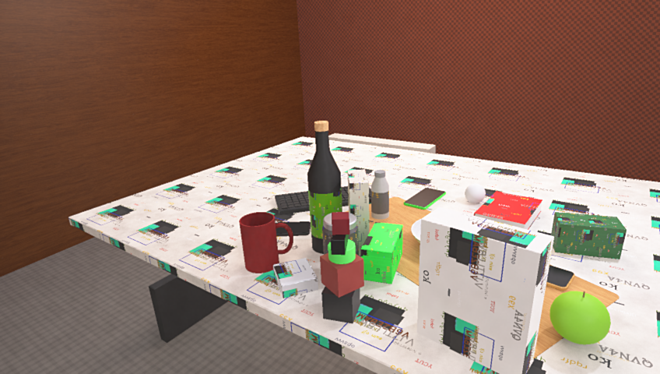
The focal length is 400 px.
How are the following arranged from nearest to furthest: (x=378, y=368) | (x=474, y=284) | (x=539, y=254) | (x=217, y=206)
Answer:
(x=539, y=254), (x=474, y=284), (x=378, y=368), (x=217, y=206)

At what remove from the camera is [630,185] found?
1.241m

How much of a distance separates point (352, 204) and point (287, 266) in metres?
0.188

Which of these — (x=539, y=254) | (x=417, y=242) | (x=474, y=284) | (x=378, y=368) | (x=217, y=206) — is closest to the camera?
(x=539, y=254)

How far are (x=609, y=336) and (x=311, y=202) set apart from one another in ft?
1.943

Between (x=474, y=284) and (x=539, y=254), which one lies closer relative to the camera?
(x=539, y=254)

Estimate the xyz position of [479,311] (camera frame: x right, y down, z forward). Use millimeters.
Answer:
(215, 179, 582)

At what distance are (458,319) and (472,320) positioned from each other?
0.022 metres

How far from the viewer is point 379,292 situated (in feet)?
2.585

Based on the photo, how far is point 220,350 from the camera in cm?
190.8

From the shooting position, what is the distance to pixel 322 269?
715mm

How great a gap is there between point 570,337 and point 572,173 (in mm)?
920

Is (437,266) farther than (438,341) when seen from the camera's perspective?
No

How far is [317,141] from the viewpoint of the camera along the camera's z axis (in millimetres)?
869

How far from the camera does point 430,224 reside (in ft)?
1.950

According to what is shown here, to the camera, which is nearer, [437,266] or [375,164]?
[437,266]

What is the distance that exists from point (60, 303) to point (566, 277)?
2575mm

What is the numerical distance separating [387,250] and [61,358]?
6.230 ft

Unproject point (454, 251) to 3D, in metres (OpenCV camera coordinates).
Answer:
(0.179, 0.092, 0.581)

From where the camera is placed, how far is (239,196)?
4.284 ft

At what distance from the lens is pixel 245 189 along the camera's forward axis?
4.476ft

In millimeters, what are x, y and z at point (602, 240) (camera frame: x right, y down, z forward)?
(579, 113, 856)

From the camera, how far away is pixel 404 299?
0.764m
